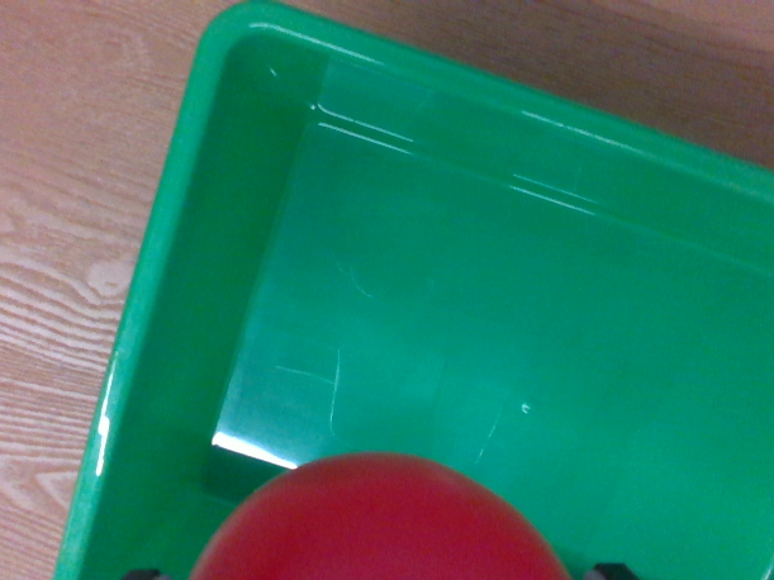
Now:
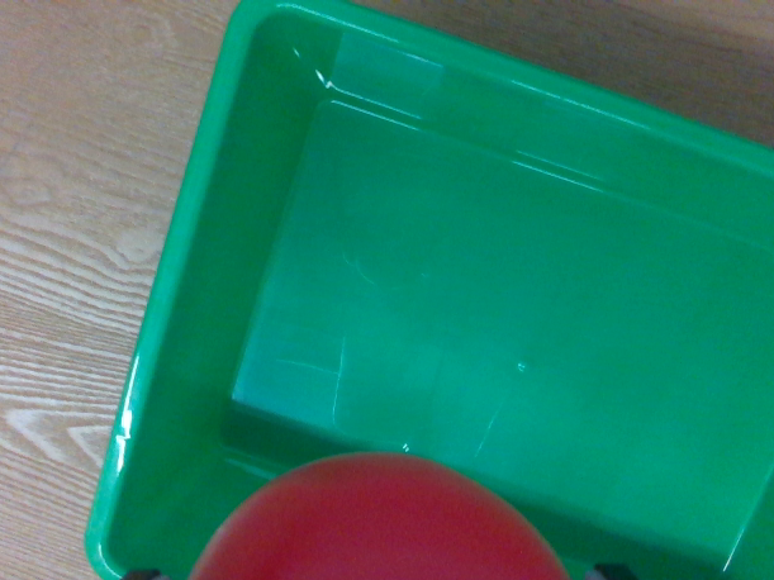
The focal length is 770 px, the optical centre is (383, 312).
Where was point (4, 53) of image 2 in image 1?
out of view
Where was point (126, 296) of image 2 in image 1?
[97, 334]
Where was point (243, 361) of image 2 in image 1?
[225, 403]
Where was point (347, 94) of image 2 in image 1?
[336, 116]
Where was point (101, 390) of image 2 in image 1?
[72, 434]
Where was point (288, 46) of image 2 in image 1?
[266, 69]
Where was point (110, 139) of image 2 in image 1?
[79, 165]
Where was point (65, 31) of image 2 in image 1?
[29, 48]
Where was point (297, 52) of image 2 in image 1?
[278, 74]
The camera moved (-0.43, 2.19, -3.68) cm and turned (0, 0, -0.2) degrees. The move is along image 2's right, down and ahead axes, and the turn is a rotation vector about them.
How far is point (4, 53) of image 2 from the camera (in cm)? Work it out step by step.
Match in image 1: out of view, so can't triangulate
Depth ≈ 46.5 cm
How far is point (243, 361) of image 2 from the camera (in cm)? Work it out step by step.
Match in image 1: (225, 403)
Lens distortion: small
With the camera's turn undone = (225, 403) rotated by (0, 0, 0.2) degrees = (225, 402)
Shift in y = 402 − 361 = 41 px
Pixels from centre = 402 − 312 = 90 px
Depth = (focal length × move down − pixels from centre × move ahead) ÷ shift = (770 × 2.19 − 90 × (-3.68)) ÷ 41 = (1686.3 − (-331.2)) ÷ 41 = 2017.5 ÷ 41 = 49.2 cm
